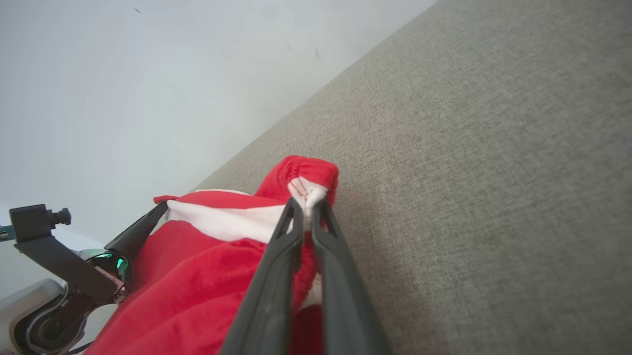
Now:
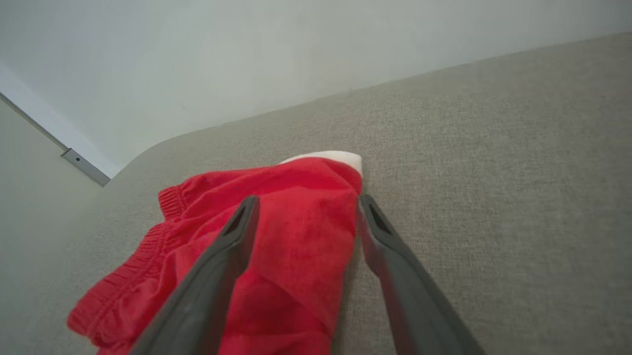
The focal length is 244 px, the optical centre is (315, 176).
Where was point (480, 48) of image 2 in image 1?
[378, 31]
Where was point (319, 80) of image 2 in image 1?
[263, 116]
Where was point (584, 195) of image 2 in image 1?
[406, 159]
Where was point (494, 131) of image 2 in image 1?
[351, 125]
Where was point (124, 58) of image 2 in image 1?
[106, 165]
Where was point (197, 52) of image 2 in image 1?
[158, 136]
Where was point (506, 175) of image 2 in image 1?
[354, 164]
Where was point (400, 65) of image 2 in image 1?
[321, 75]
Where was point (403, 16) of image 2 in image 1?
[300, 36]
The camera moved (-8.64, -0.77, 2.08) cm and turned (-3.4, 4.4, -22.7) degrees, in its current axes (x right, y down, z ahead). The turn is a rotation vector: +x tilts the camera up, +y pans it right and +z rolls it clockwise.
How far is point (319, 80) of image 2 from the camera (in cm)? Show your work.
In image 1: (263, 116)
Lens distortion: small
With the camera's turn undone = (263, 116) rotated by (3.4, -4.4, 22.7) degrees = (274, 80)
Disparity in x = 274 − 319 = -45 px
Pixels from centre = 274 − 315 = -41 px
Depth = (focal length × move right − pixels from centre × move ahead) / disparity = (244 × (-8.64) − (-41) × 2.08) / (-45) = (-2108.16 − (-85.28)) / (-45) = -2022.88 / (-45) = 45.0 cm
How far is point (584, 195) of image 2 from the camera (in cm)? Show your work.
In image 1: (406, 159)
Lens distortion: too large to triangulate
Estimated depth ≈ 10.7 cm
